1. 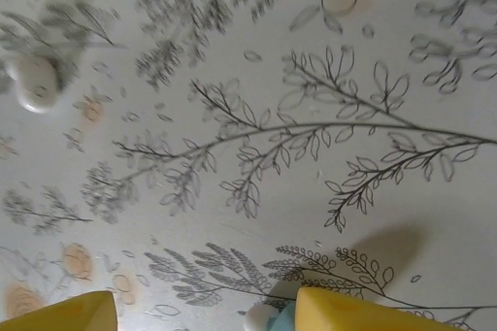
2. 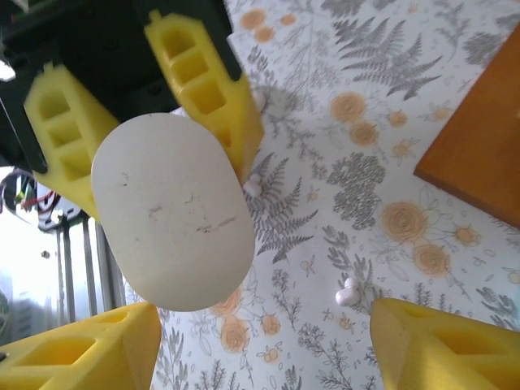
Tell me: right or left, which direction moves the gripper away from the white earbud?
Left
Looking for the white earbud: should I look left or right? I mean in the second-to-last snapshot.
Left
